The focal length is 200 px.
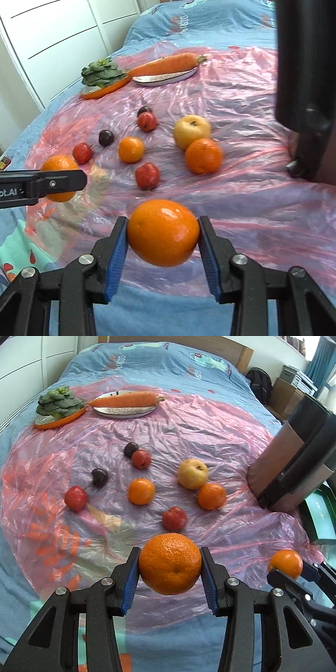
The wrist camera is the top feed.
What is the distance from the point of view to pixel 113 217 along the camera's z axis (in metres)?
0.23

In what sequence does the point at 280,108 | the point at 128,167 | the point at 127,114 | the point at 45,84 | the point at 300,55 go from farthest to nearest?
1. the point at 45,84
2. the point at 127,114
3. the point at 128,167
4. the point at 280,108
5. the point at 300,55

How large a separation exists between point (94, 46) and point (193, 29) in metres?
0.73

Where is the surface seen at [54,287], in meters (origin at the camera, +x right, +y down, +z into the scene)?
(-0.046, 0.048, 0.061)

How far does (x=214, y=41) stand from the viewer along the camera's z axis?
666 millimetres

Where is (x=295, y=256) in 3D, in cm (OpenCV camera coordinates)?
(11.3, 7.8, 14.0)

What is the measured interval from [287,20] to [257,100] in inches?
8.82

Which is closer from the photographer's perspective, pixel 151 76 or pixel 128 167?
pixel 128 167

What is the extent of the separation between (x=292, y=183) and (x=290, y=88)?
114 millimetres

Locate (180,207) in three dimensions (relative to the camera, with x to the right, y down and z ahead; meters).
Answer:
(0.007, 0.022, 0.108)

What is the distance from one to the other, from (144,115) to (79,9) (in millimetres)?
1323

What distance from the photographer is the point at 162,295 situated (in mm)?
153

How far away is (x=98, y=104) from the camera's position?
454mm

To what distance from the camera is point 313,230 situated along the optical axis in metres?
0.15

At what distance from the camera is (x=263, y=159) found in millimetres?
226

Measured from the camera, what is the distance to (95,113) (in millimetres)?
419

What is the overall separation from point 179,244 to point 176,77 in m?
0.42

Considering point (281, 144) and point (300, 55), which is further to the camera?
point (281, 144)

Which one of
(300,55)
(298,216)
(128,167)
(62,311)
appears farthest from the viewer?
(128,167)

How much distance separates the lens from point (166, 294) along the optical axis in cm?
15.3

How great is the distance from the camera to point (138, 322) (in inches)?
5.37

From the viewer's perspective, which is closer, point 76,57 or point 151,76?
point 151,76

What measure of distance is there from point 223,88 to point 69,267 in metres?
0.37
